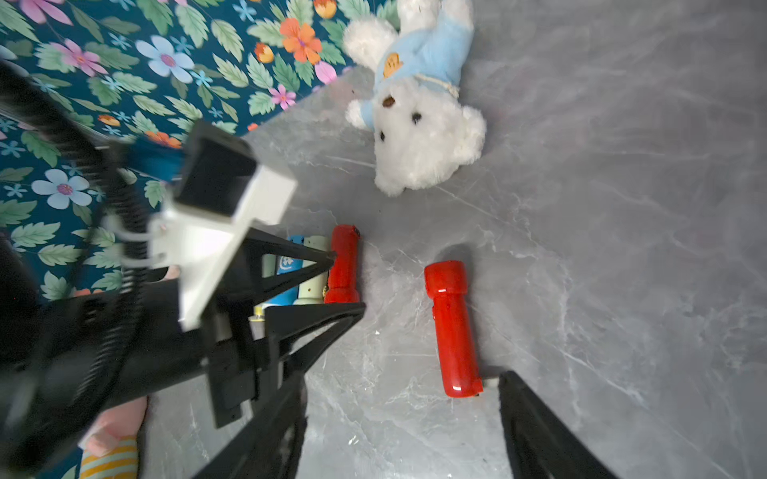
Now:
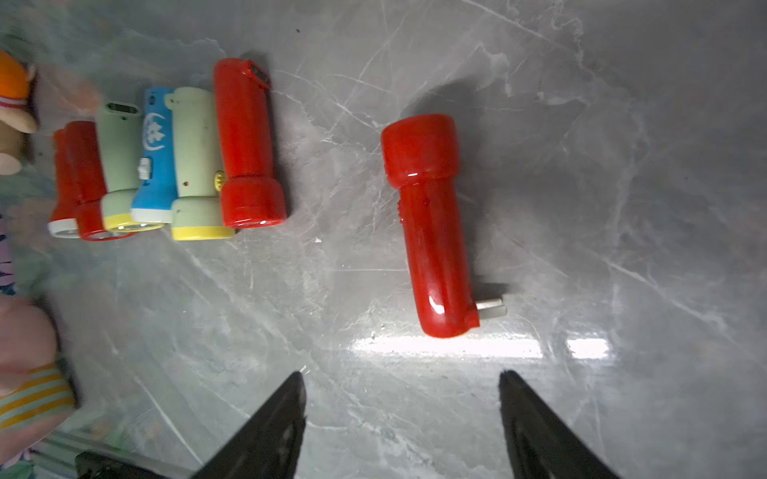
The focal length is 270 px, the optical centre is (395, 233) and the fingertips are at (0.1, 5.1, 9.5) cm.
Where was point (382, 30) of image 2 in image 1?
[425, 214]
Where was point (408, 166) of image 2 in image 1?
[439, 286]
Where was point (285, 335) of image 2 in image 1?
[342, 408]
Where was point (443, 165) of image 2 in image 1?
[459, 286]
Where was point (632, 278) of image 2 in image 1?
[578, 363]
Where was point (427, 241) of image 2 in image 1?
[450, 331]
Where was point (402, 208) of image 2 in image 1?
[435, 311]
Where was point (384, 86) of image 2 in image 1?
[426, 241]
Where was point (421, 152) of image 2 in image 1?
[446, 278]
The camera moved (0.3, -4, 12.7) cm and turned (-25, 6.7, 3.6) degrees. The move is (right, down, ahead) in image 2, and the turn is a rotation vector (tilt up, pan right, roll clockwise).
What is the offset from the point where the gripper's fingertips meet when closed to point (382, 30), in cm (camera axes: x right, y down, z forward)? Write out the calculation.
Same point in image 1: (425, 214)
Lens distortion: small, but non-square pixels can throw off triangulation
Depth by eye ≈ 19.0 cm
Right of the camera ≈ -1.0 cm
Down from the camera ≈ -13.4 cm
Offset = (right, down, depth) − fingertips = (-1.0, -13.4, 19.0) − (0.1, 5.1, 9.5) = (-1.1, -18.5, 9.5) cm
Between the fingers? no
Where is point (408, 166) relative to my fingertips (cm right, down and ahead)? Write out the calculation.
Same point in image 1: (439, 286)
Lens distortion: small
Corrected for the turn = (439, 286) rotated by (25, -6.7, -3.6) degrees = (406, 164)
Parallax in x = 406 − 408 = -2 px, too small to triangulate
Depth by eye ≈ 15.1 cm
Right of the camera ≈ 0.7 cm
Down from the camera ≈ -3.5 cm
Offset = (right, down, depth) − fingertips = (0.7, -3.5, 15.1) − (0.1, 5.1, 9.5) = (0.6, -8.6, 5.6) cm
Between the fingers? no
